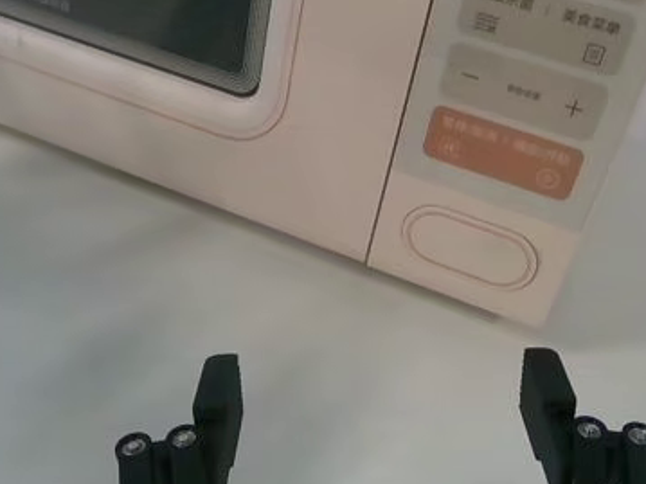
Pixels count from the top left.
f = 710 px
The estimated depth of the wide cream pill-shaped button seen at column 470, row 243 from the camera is 29.4 centimeters.
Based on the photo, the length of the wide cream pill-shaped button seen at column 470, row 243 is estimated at 5.7 centimeters.
